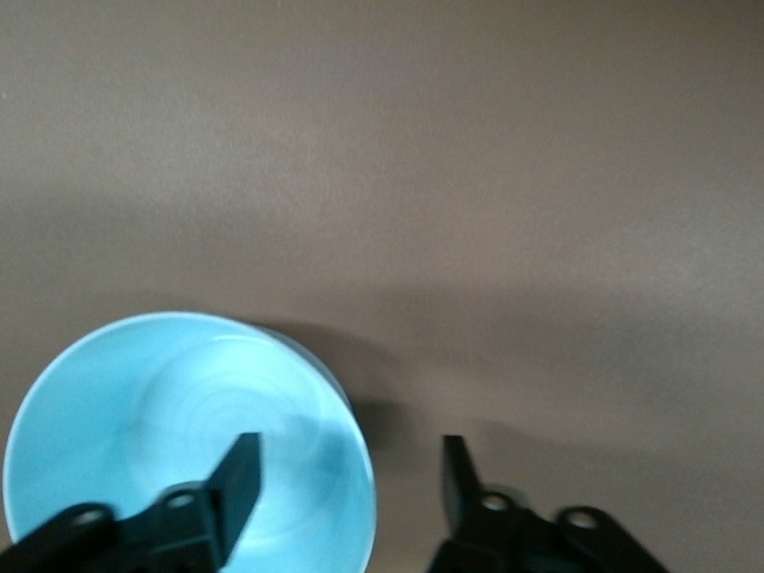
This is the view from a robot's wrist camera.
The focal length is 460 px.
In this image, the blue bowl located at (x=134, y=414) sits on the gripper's left.
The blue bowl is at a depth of 17.6 cm.
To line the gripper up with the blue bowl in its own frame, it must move 1.0 cm up.
